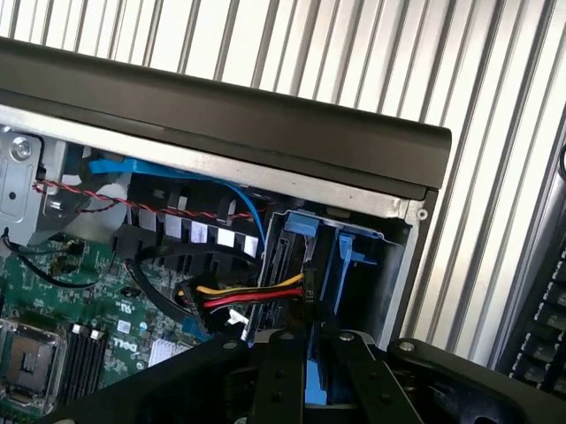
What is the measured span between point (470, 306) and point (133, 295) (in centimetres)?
32.6

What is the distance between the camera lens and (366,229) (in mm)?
180

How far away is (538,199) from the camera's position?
31.5cm

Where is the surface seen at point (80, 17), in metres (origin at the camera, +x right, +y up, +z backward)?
(-0.217, 0.213, -0.368)

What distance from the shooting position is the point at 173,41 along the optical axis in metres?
0.36

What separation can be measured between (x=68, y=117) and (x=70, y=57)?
0.03m

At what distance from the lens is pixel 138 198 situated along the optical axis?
0.842 feet

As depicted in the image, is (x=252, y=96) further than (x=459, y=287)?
No

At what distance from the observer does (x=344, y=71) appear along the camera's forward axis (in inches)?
13.12

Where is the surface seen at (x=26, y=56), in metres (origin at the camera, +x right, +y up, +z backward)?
(-0.140, 0.088, -0.188)

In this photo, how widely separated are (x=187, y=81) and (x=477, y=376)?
6.82 inches

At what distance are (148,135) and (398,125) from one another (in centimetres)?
12.5

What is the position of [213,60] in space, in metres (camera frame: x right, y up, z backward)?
(-0.070, 0.158, -0.352)

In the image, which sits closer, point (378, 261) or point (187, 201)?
point (378, 261)

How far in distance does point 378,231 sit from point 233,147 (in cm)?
8.5

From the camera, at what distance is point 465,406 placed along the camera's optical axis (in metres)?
0.09

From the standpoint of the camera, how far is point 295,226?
7.05 inches

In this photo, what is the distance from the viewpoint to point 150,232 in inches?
10.32

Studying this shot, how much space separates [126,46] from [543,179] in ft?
1.41

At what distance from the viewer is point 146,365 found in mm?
352

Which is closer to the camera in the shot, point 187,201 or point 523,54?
point 187,201

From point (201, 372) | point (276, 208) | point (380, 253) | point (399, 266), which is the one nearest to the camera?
point (201, 372)

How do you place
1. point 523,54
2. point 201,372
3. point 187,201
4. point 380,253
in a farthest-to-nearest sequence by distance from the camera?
point 523,54, point 187,201, point 380,253, point 201,372
